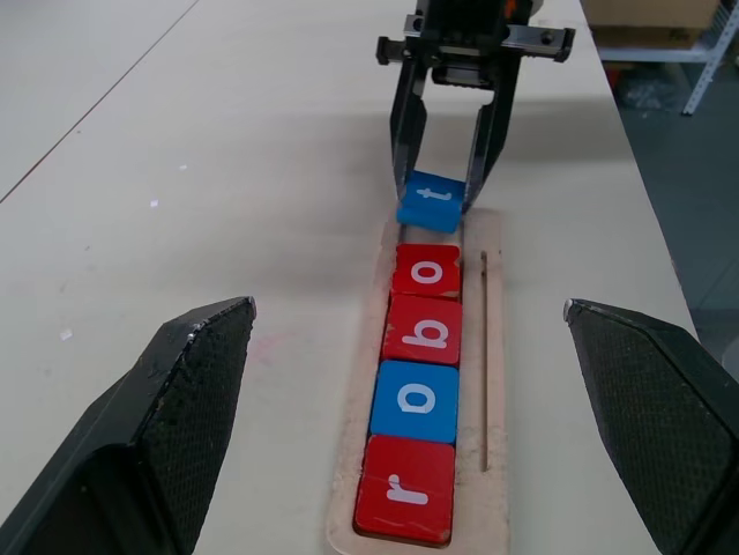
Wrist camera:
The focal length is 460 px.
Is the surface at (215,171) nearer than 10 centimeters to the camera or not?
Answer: No.
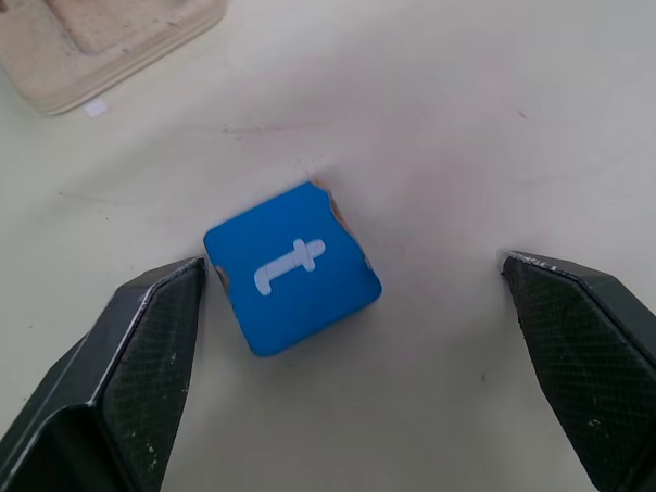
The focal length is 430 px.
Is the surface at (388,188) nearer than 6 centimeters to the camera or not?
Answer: No.
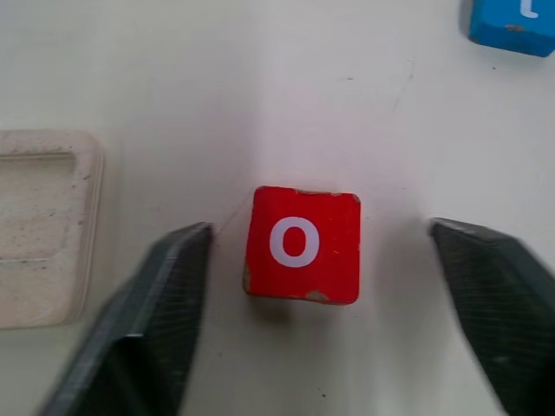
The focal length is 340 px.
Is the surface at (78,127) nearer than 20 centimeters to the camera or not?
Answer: Yes.
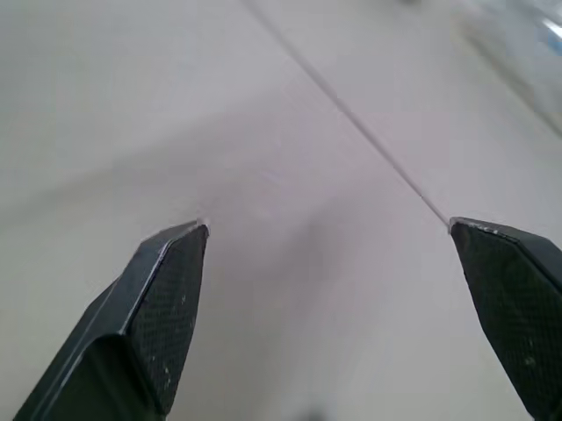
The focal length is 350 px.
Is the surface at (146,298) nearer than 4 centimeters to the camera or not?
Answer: No.
